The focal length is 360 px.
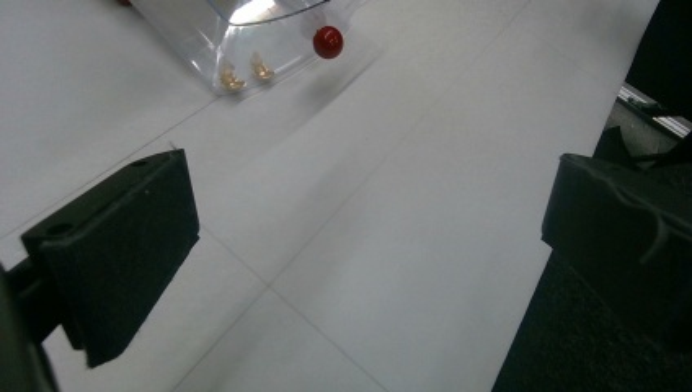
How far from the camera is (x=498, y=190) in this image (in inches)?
8.43

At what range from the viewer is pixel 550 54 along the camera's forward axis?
0.971ft

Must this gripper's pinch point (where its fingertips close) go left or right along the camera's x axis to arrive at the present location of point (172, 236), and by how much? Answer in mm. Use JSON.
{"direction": "left", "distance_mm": 43}

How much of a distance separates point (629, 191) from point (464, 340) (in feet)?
0.401

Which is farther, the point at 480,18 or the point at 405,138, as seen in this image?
the point at 480,18

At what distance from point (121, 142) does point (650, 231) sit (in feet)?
0.654

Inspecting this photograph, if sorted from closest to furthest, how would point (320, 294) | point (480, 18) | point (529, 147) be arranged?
point (320, 294) → point (529, 147) → point (480, 18)

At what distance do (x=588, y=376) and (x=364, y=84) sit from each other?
7.89 inches

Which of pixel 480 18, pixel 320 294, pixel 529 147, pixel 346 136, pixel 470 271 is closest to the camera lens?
pixel 320 294

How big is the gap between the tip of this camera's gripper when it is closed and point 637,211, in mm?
66

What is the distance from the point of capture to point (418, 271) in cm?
17.7

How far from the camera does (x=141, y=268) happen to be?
6.8 cm

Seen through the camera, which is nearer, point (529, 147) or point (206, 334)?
point (206, 334)

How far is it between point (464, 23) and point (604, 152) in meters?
0.151

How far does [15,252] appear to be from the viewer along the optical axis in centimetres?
14.0

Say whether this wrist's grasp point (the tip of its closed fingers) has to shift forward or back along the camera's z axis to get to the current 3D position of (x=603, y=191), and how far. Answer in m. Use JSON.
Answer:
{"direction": "back", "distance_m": 0.038}

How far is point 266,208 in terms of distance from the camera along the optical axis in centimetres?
17.4

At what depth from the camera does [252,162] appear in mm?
184

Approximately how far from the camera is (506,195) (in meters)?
0.214

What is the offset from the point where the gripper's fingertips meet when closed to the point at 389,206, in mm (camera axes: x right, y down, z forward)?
(18, 10, 82)

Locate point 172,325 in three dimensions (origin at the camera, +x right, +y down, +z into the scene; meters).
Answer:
(-0.070, 0.052, 0.141)

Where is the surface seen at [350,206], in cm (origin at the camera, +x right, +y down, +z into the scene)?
(0.2, 0.5, 18.5)

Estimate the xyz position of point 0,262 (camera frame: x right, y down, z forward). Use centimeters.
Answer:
(-13.5, 2.6, 13.8)

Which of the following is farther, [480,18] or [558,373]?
[480,18]

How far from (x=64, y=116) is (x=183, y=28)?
85 millimetres

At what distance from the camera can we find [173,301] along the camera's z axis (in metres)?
0.146

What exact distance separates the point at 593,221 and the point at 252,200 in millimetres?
141
